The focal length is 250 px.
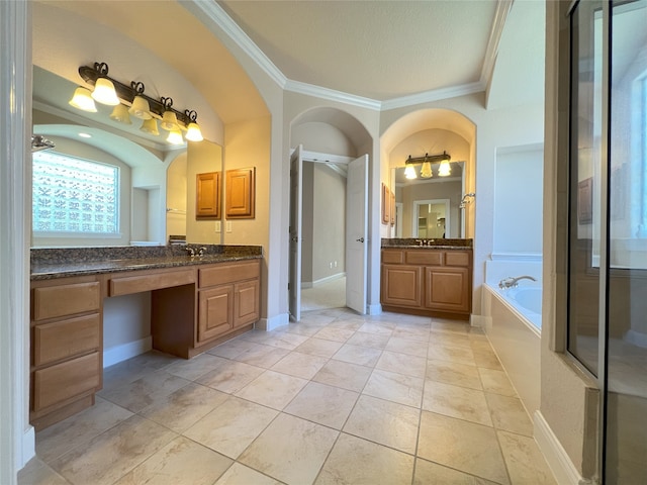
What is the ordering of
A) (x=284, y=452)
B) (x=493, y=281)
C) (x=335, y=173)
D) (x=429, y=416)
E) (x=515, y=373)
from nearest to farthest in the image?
(x=284, y=452)
(x=429, y=416)
(x=515, y=373)
(x=493, y=281)
(x=335, y=173)

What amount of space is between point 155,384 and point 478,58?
3.68 meters

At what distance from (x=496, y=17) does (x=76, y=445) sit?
3.55 m

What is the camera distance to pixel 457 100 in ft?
9.48

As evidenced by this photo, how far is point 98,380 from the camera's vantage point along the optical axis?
1.34m

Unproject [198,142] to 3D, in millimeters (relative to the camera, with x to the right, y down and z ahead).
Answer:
(-1243, -992, 2510)

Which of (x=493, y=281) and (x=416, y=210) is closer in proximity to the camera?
(x=493, y=281)

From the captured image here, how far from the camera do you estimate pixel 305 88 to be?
2801 mm

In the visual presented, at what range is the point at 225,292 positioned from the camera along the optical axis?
2164mm

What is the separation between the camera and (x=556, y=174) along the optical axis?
1083 millimetres

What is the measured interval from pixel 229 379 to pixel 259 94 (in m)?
2.42

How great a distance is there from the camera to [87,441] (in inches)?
44.1

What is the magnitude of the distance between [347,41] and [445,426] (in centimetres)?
280

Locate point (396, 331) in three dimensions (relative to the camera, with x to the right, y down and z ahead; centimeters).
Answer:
(75, 91, 258)

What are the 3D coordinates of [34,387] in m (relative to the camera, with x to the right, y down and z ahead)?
(-1.28, 0.64, 1.12)

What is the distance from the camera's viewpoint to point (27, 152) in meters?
1.01

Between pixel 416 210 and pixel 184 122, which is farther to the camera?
pixel 416 210

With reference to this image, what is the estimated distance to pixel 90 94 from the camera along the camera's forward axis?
1722 mm

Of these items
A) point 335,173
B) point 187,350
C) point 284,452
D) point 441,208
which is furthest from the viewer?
point 335,173

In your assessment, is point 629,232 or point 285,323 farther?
point 285,323

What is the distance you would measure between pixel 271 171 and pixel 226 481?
2.30m

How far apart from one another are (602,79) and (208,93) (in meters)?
2.82

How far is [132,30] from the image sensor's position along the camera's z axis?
1.86 m
